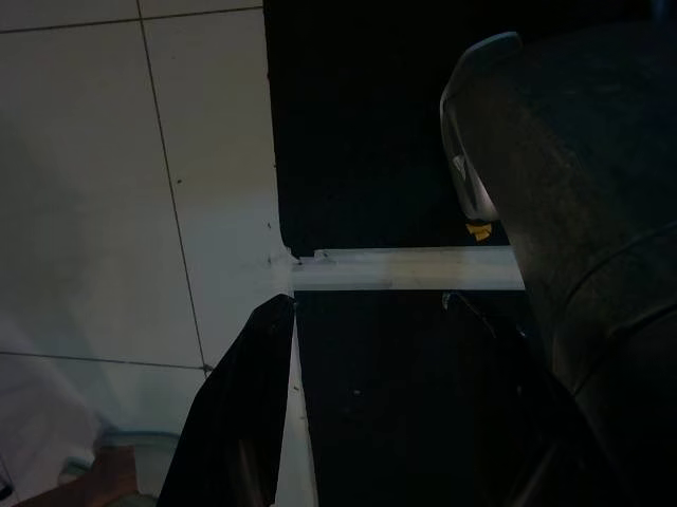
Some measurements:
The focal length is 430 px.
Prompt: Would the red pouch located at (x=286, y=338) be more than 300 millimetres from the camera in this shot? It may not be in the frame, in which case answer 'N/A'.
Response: N/A

Prompt: Measure the straight-line distance from the spot at pixel (x=215, y=225) to the spot at pixel (x=336, y=181). A rough figure will do. Don't use digits.
Response: One hundred eighty-three millimetres.

Prompt: Locate a white tape strip with one point. It may not be in the frame, in which case answer 'N/A'.
Response: (x=408, y=270)

